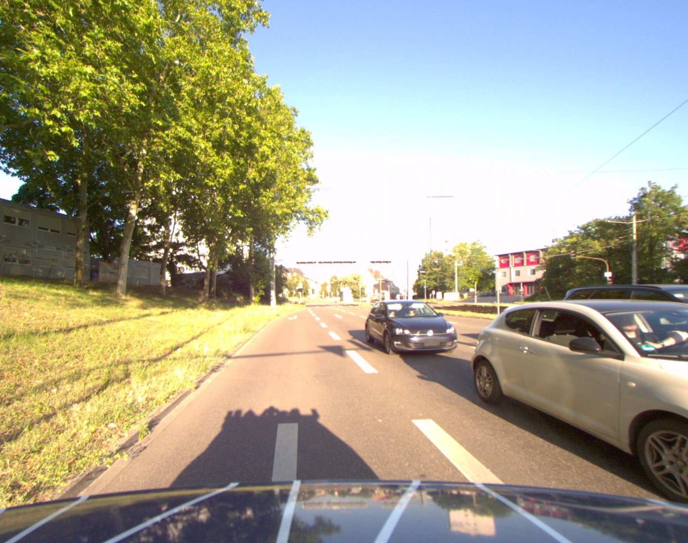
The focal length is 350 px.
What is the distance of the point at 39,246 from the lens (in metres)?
25.1

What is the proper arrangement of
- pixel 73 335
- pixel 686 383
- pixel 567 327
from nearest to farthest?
pixel 686 383 < pixel 567 327 < pixel 73 335

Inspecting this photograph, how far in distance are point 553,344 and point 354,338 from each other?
32.8 feet

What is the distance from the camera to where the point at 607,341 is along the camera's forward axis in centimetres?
352

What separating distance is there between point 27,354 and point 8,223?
92.4ft

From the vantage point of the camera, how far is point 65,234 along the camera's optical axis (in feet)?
89.5

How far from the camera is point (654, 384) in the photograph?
117 inches

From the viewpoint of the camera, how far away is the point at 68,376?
19.5 feet

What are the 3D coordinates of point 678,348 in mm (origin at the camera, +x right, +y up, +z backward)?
(3561, -856, -4293)

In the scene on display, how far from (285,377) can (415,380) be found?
267 centimetres

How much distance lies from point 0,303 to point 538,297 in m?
67.9

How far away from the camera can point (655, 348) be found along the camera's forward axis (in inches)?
171

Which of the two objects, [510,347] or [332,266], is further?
[332,266]

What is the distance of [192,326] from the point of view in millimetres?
15318

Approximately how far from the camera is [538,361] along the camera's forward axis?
411 centimetres

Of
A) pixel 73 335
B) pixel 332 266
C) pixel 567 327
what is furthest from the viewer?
pixel 332 266

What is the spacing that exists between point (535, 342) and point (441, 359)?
180 inches

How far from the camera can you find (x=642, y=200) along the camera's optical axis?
5026 cm

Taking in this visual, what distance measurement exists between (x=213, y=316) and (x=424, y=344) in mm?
16725

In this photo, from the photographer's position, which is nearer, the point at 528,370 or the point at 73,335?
the point at 528,370

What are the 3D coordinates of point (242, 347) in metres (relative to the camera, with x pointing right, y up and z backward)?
(-3.58, -2.63, -11.76)

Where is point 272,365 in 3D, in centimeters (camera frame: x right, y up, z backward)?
(-190, -242, -876)

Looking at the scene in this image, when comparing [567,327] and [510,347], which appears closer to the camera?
[567,327]
